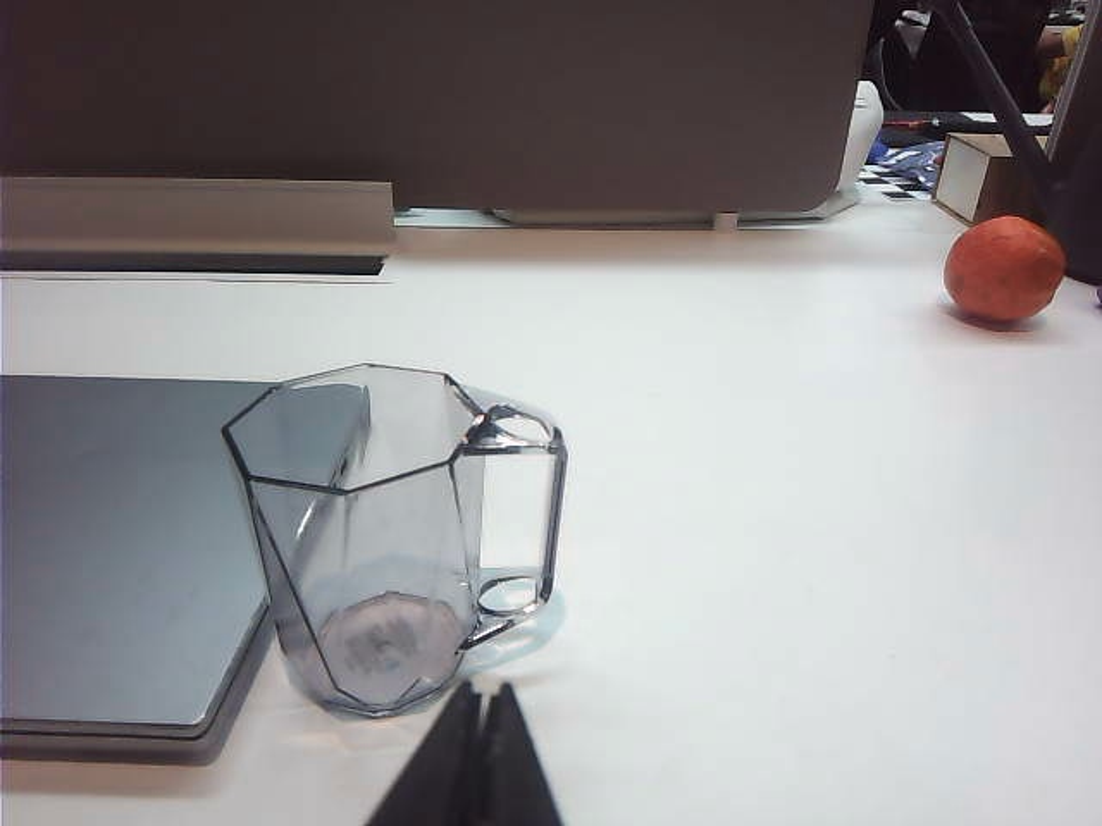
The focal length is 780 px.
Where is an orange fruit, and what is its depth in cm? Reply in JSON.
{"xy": [1004, 267], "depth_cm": 56.5}
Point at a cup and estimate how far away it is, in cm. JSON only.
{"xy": [362, 460], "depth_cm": 30.9}
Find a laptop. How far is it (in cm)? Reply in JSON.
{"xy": [135, 603], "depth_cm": 29.4}
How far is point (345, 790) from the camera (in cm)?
25.1
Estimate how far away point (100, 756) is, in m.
0.256
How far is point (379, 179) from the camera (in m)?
0.740
